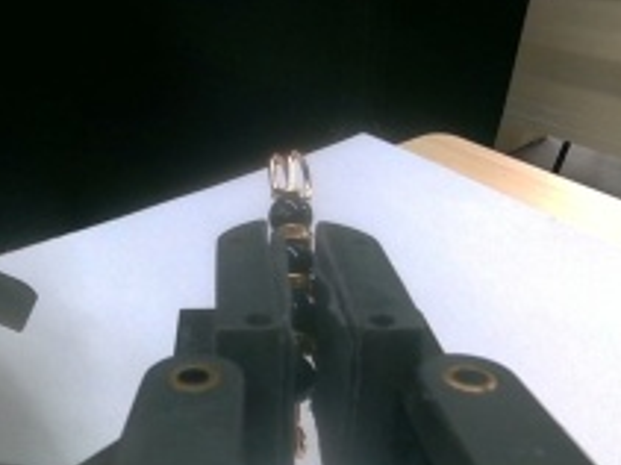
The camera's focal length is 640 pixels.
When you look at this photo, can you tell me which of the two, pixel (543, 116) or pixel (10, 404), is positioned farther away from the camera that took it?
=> pixel (543, 116)
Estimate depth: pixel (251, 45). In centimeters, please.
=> 152.1
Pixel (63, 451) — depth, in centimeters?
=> 28.6
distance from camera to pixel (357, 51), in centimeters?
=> 164.5
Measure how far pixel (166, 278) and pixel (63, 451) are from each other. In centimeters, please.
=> 14.1
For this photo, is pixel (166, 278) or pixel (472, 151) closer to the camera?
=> pixel (166, 278)
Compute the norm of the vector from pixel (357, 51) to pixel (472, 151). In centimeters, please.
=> 106.4
